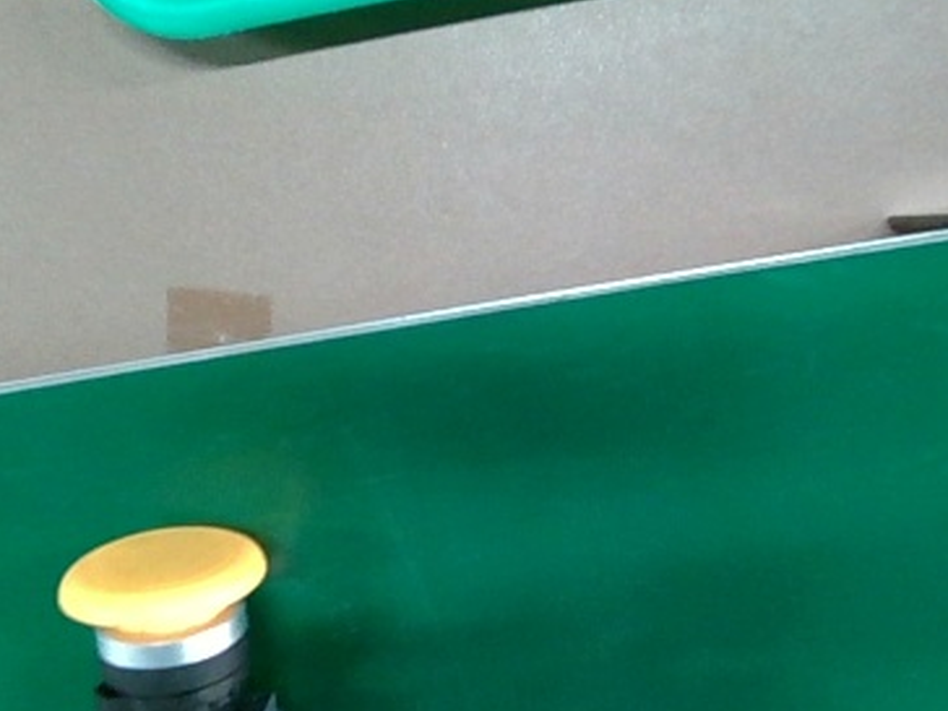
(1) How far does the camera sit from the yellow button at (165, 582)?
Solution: From the lens, the yellow button at (165, 582) is about 19.8 cm away.
